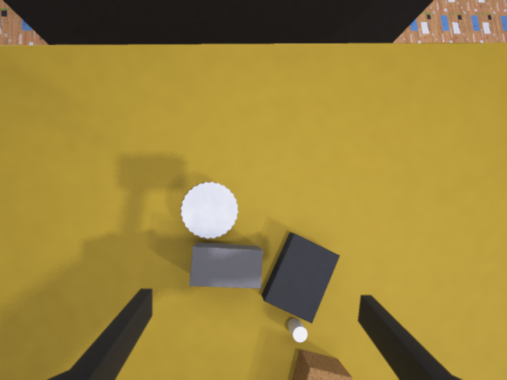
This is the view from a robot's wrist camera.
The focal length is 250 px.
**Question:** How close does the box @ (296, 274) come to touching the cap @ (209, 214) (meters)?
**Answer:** 0.06

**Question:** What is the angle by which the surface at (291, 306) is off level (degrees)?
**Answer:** 0

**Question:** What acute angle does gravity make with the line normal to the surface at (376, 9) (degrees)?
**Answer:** 90

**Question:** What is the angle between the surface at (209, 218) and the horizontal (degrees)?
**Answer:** 0

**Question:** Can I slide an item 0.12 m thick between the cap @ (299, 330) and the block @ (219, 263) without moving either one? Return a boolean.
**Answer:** false

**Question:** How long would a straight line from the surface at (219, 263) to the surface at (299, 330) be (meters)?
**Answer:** 0.11

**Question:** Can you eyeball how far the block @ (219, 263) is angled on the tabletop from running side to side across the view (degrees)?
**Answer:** 4

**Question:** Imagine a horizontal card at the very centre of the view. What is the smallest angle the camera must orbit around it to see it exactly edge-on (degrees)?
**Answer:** 81

